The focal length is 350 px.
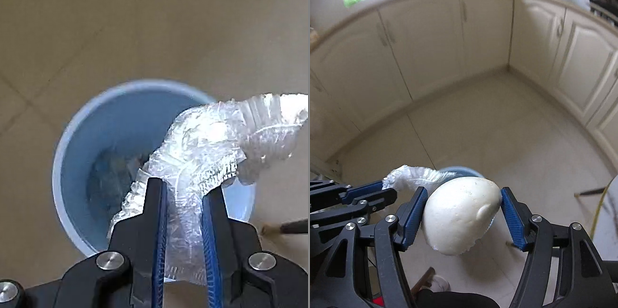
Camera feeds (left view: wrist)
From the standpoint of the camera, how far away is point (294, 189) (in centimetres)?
78.9

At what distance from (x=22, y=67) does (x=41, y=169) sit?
0.231 meters

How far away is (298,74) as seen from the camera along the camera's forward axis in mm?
849

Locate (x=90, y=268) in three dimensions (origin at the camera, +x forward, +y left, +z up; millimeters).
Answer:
(81, 15, -26)

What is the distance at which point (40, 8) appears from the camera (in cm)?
79.7

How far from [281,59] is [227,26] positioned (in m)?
0.156

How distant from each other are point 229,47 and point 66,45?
383 millimetres

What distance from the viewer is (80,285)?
0.247 ft

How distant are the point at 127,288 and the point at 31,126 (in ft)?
2.322

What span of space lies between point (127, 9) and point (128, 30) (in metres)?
0.061

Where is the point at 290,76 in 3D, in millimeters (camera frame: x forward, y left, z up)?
(847, -334, 187)

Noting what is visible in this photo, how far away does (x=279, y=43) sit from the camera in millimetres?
861

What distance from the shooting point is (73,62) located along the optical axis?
2.556 feet

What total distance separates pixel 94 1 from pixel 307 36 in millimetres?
557

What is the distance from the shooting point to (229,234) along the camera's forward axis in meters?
0.095

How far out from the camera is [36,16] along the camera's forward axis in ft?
2.594

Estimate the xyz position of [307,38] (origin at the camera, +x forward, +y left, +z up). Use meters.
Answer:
(0.876, -0.405, 0.297)

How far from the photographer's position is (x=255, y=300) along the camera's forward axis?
7.5cm
